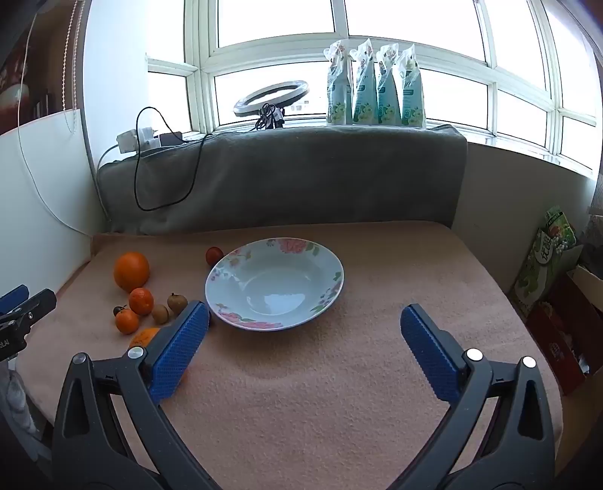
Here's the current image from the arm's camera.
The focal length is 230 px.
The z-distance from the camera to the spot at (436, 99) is 92 cm.
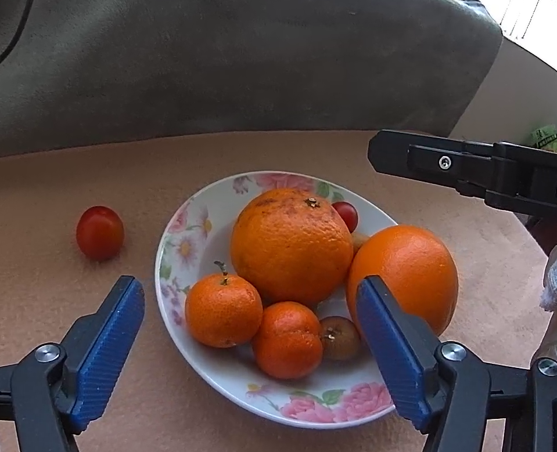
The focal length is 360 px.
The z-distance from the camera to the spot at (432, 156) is 13 cm.
